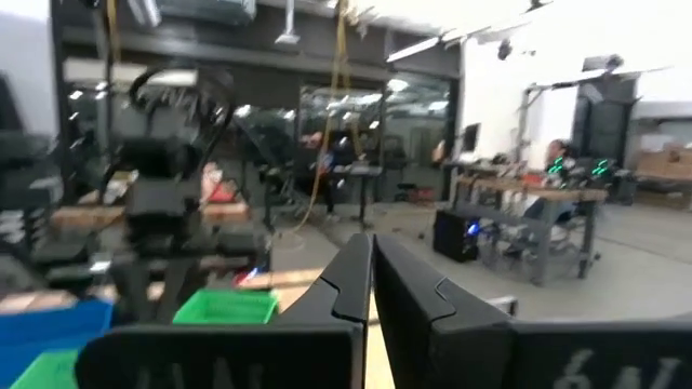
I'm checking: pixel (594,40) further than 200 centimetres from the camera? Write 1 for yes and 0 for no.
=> 1
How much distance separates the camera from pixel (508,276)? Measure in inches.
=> Approximately 125.9 inches.
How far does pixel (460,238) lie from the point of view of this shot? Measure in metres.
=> About 3.484 metres from the camera.
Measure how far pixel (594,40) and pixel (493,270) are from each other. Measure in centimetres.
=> Somewhere around 331.2 centimetres.
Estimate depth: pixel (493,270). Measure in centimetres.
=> Somewhere near 329.8 centimetres.
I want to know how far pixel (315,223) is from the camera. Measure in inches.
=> The camera is 171.2 inches from pixel (315,223).
